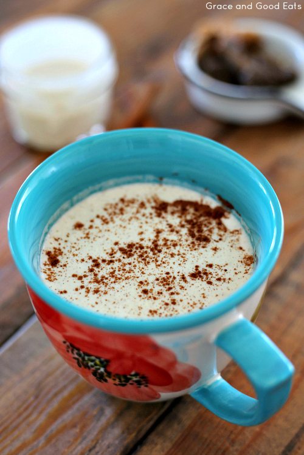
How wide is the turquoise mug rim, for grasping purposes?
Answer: ~11.0cm
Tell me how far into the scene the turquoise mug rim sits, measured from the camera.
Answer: ~33.8cm
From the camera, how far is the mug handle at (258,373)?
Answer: ~33.2cm
